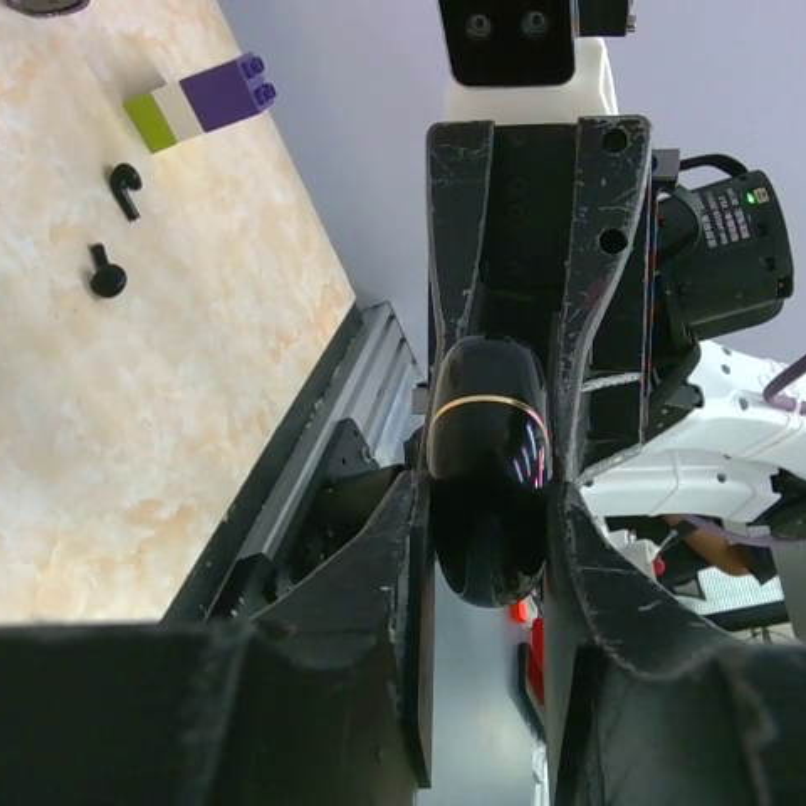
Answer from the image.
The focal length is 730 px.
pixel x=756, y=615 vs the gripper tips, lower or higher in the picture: lower
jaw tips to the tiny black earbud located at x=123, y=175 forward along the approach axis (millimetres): 278
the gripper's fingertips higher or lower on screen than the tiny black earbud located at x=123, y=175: lower
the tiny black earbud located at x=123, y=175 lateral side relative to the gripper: left
